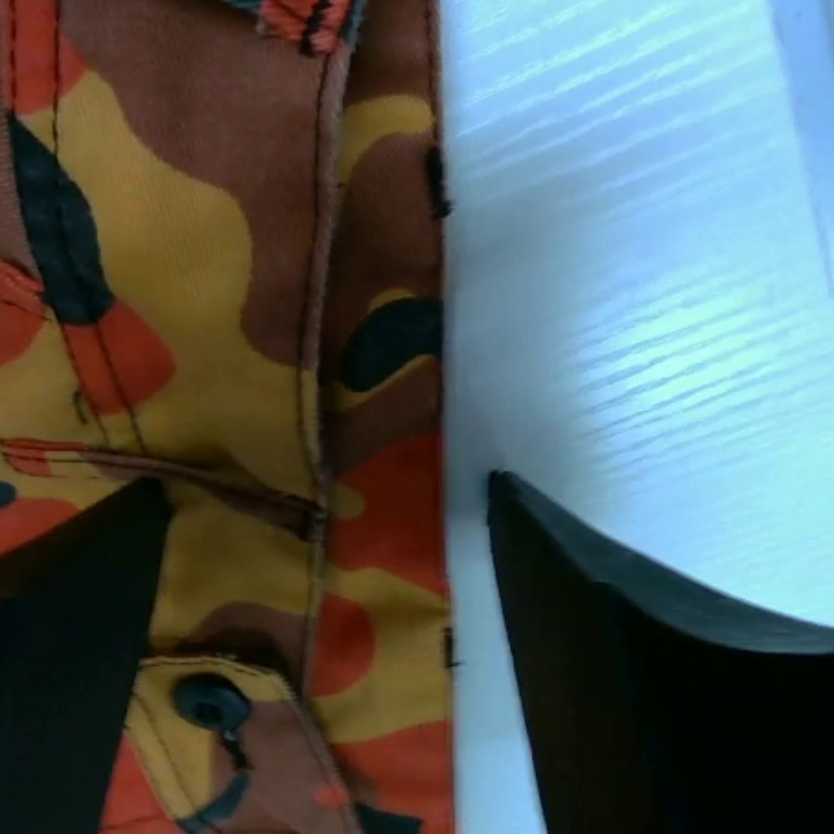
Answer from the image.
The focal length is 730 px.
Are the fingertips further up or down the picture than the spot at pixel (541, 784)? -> up
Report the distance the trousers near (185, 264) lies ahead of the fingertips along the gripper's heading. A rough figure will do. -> 1cm
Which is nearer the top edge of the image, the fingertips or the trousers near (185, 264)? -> the trousers near (185, 264)
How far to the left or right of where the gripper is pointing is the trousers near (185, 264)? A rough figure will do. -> left 2cm
